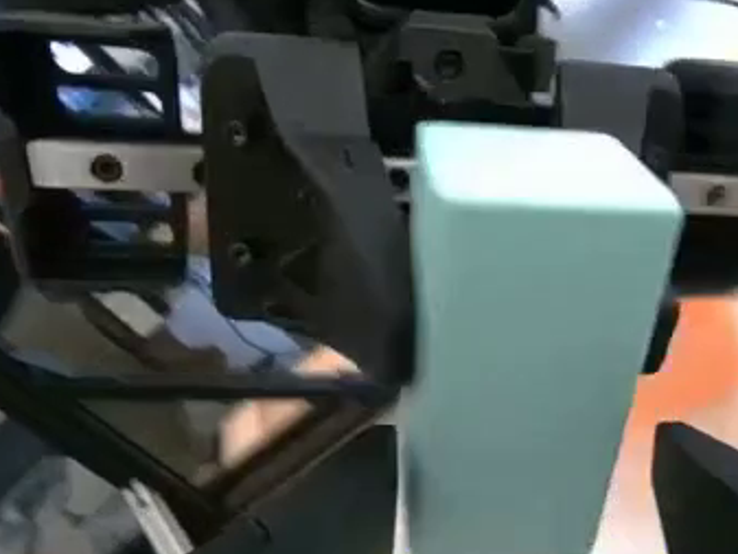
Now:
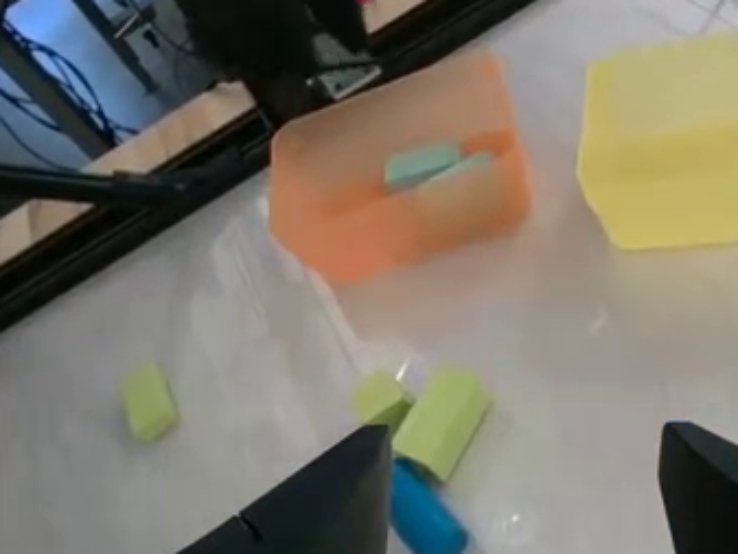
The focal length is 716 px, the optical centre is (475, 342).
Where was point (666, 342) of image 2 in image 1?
out of view
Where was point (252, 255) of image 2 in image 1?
hidden
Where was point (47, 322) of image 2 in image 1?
hidden
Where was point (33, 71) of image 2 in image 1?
hidden
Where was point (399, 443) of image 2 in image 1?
out of view
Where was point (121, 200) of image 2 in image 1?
[333, 394]
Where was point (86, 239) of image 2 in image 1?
[310, 428]
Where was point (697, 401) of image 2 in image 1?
out of view
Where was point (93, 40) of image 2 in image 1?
hidden
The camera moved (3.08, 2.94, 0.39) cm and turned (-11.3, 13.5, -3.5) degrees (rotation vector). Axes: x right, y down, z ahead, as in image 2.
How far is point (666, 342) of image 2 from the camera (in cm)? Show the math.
In image 1: out of view, so can't triangulate
Depth by eye: about 42.6 cm
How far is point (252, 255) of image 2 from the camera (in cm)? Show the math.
In image 1: hidden, so can't triangulate
Depth by eye: about 59.6 cm
